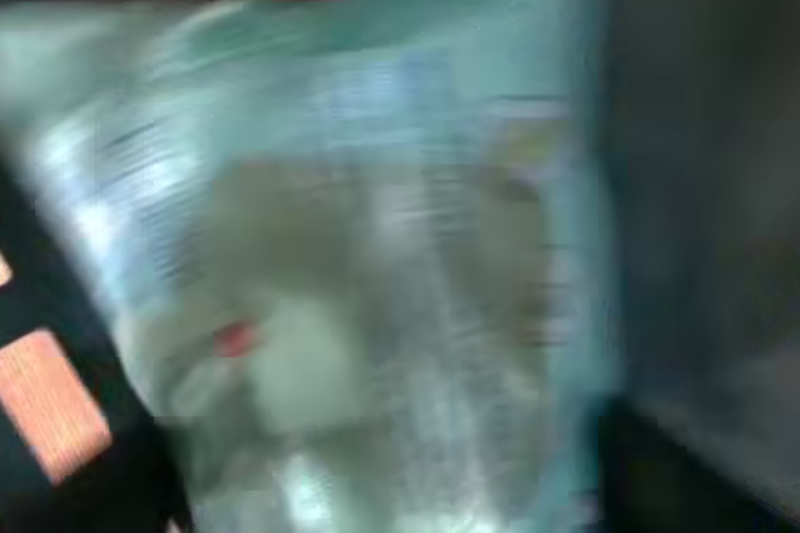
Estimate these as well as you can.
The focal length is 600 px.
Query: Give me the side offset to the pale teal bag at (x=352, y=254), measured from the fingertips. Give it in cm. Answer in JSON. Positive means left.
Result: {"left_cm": 0.6}
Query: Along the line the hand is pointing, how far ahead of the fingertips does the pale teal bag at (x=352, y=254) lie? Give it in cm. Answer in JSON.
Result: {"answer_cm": 1.5}
